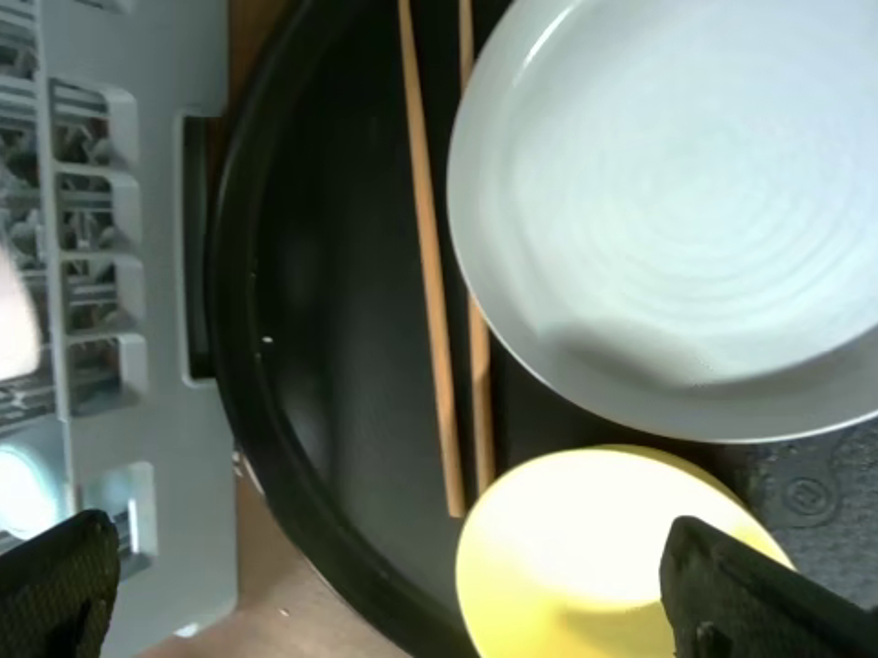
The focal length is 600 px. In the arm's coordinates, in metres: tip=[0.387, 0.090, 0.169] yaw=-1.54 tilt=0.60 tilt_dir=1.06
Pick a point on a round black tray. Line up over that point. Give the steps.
Round black tray: at (860, 494)
Where the gripper would land: (601, 364)
Error right in the image ≈ 0.088 m
Error up in the image ≈ -0.037 m
Image right, in the arm's axes = (cos(yaw), sin(yaw)) = (cos(-1.54), sin(-1.54)) = (0.031, -1.000)
Image up, in the arm's axes = (-sin(yaw), cos(yaw)) = (1.000, 0.031)
Move = error right × image right + error up × image up = 0.088 × (0.031, -1.000) + (-0.037) × (1.000, 0.031) = (-0.034, -0.089) m
New position = tip + move = (0.387, 0.090) + (-0.034, -0.089) = (0.353, 0.001) m
Length of the move = √((-0.034)² + (-0.089)²) = 0.095 m
Lined up to begin with (within 0.02 m)? 0.095 ≥ 0.02, so no
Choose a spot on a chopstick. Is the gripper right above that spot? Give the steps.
Chopstick: at (421, 170)
Where the gripper would land: (601, 364)
Error right in the image ≈ -0.083 m
Error up in the image ≈ 0.082 m
Image right, in the arm's axes = (cos(yaw), sin(yaw)) = (cos(-1.54), sin(-1.54)) = (0.031, -1.000)
Image up, in the arm's axes = (-sin(yaw), cos(yaw)) = (1.000, 0.031)
Move = error right × image right + error up × image up = -0.083 × (0.031, -1.000) + 0.082 × (1.000, 0.031) = (0.079, 0.086) m
New position = tip + move = (0.387, 0.090) + (0.079, 0.086) = (0.466, 0.176) m
Length of the move = √(0.079² + 0.086²) = 0.117 m
Lined up (within 0.02 m)? 0.117 ≥ 0.02, so no
